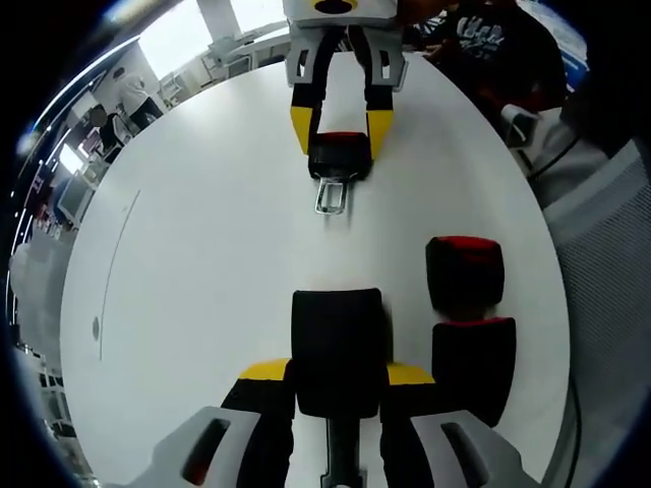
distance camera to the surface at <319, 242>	15.7 cm
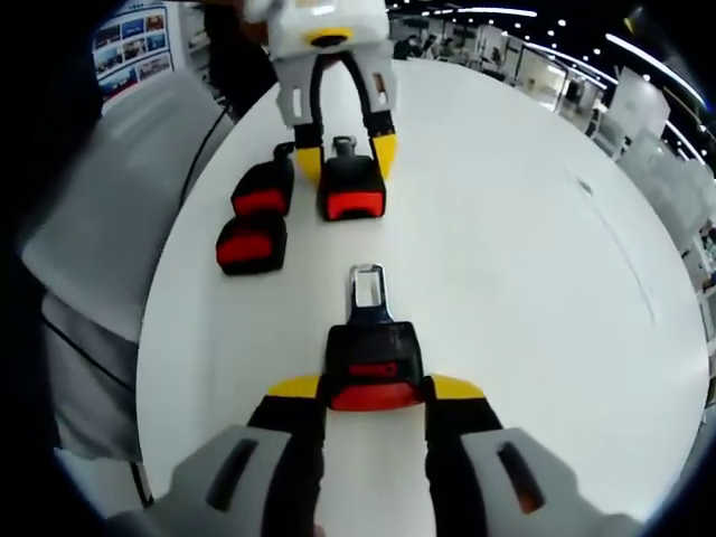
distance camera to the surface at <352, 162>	19.8 cm
